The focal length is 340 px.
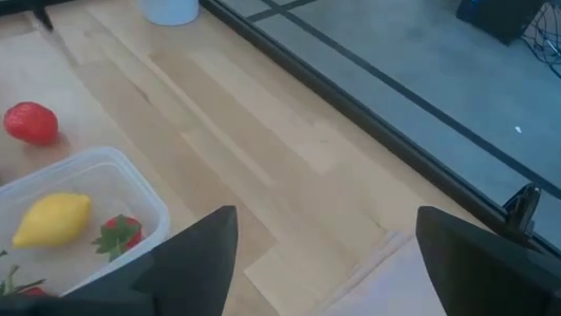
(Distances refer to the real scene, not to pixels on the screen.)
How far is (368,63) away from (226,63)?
177.0 cm

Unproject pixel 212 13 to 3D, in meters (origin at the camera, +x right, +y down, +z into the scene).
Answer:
(-0.116, -0.250, 0.606)

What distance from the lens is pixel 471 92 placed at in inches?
80.49

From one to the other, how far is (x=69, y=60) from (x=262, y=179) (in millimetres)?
332

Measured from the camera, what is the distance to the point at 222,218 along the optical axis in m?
0.095

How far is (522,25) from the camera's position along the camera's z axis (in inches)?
91.79

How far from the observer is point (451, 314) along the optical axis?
8.3cm

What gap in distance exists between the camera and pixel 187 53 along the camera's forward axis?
1.748 feet

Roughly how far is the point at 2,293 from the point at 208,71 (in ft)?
1.135

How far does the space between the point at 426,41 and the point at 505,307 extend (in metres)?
2.638

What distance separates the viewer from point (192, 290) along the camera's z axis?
72 millimetres

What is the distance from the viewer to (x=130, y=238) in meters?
0.319

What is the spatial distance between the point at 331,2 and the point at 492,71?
1.243 meters

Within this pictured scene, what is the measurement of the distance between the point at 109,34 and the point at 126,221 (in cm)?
35.0

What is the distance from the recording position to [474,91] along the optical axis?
2.056 metres

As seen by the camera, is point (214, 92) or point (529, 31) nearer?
point (214, 92)

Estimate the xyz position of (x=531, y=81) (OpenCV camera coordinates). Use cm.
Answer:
(168.9, -51.2, 218.9)

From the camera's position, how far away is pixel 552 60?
2378 millimetres

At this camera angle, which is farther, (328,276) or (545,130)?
(545,130)

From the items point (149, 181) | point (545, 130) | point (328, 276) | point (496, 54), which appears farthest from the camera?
point (496, 54)

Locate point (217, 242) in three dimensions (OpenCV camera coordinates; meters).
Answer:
(-0.015, 0.021, 0.085)

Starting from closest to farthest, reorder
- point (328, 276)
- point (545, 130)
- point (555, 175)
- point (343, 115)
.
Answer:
point (328, 276) < point (343, 115) < point (555, 175) < point (545, 130)

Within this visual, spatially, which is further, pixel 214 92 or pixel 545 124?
pixel 545 124
